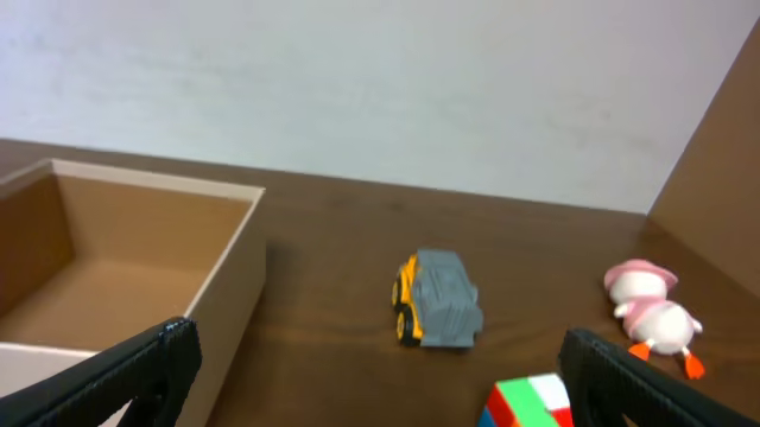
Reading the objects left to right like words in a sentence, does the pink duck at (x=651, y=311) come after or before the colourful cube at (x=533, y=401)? after
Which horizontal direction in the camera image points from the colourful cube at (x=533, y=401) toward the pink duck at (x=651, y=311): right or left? right
